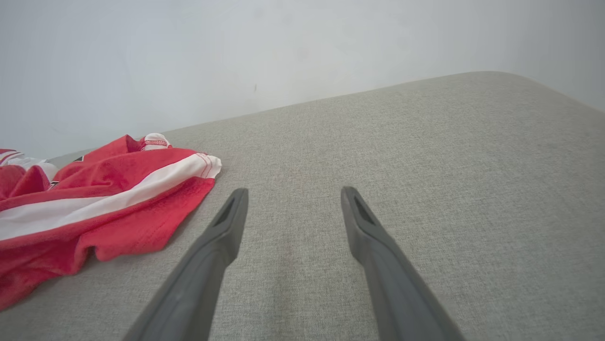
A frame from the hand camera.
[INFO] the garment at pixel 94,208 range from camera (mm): 190
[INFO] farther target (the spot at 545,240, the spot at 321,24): spot at 321,24
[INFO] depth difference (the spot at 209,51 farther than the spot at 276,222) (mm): 295
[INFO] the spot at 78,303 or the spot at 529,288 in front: spot at 529,288
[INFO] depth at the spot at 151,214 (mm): 205
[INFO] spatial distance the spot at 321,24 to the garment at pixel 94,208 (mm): 488
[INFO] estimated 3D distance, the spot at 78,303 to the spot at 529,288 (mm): 319
